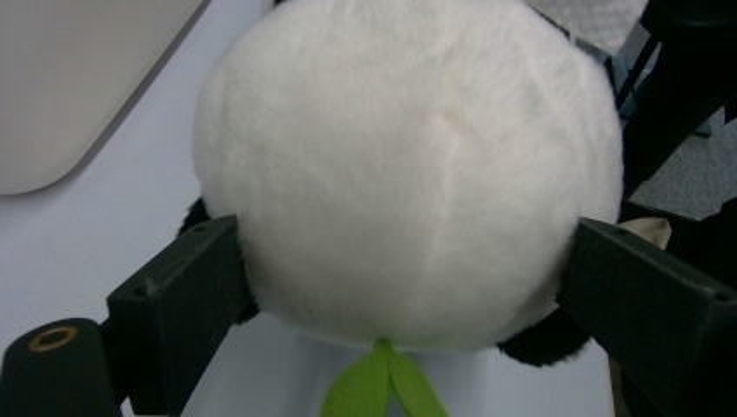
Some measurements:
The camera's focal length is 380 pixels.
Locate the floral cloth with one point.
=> not in view
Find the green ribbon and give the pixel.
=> (383, 383)
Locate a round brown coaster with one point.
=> round brown coaster not found
